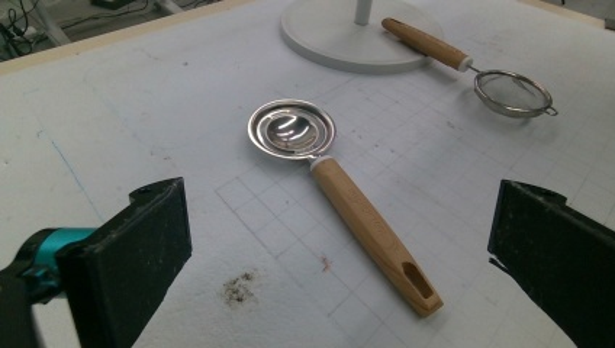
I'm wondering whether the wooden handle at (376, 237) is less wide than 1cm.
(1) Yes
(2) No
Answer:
(2) No
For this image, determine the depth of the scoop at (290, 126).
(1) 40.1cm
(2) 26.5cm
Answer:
(2) 26.5cm
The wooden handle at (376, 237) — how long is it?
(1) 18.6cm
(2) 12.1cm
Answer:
(2) 12.1cm
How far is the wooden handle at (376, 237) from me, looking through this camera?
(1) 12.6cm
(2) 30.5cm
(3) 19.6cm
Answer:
(3) 19.6cm
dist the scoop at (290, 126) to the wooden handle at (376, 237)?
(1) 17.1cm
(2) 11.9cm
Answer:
(2) 11.9cm
